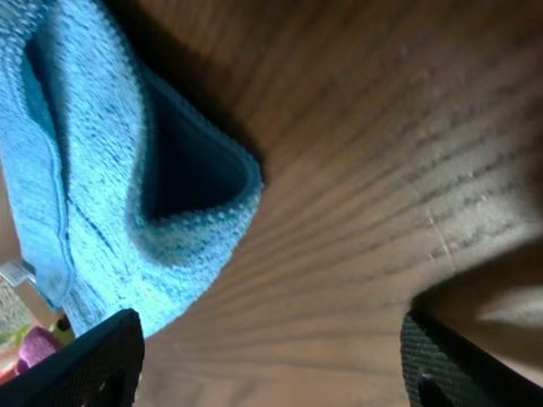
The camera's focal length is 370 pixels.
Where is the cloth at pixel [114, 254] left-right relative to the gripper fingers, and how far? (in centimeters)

7.9 centimeters to the left to line up with the cloth at pixel [114, 254].

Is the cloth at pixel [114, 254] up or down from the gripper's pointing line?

In the gripper frame, pointing straight at the cloth at pixel [114, 254] requires the gripper to move down.

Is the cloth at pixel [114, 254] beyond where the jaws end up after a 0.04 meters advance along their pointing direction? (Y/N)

Y

